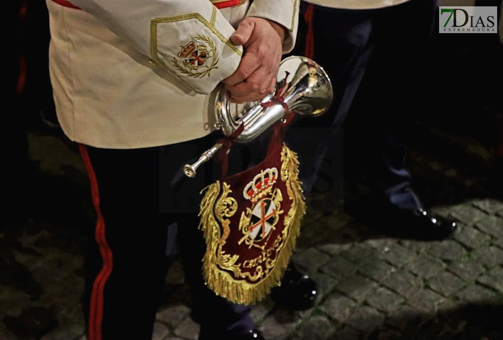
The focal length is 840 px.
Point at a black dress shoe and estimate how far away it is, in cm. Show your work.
Pixel: (413, 223)
Opposite edges: (376, 218), (454, 229)
Apparent size = sqrt((454 - 376)^2 + (229 - 218)^2) = 79 px
Real size: about 24.0 cm
Distance from the camera = focal length * real size / apparent size = 840 * 24.0 / 79 = 255.2 cm
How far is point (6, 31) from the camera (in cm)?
243.3
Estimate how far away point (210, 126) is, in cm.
173.6
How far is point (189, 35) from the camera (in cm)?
157.4
